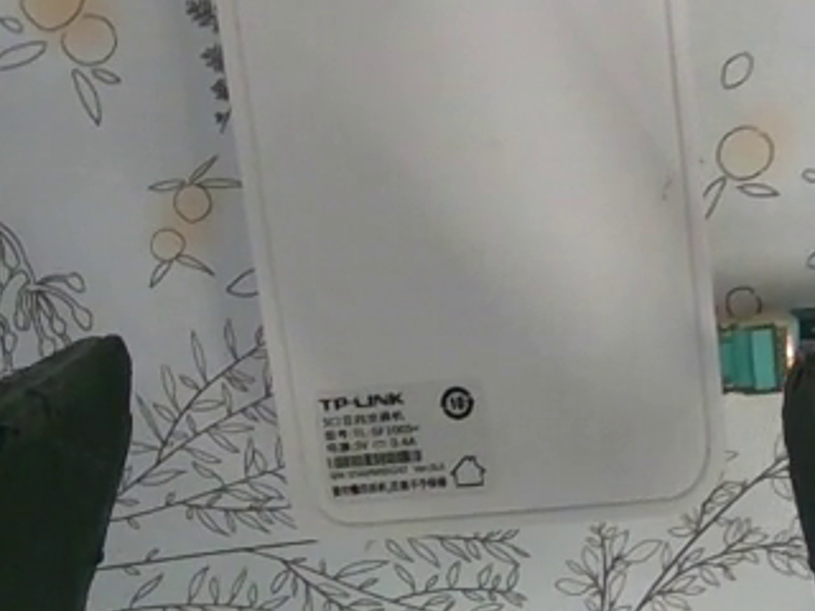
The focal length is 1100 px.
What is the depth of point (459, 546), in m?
0.20
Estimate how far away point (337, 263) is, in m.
0.17
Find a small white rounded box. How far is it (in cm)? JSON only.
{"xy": [462, 176], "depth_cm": 16.6}
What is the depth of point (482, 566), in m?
0.20
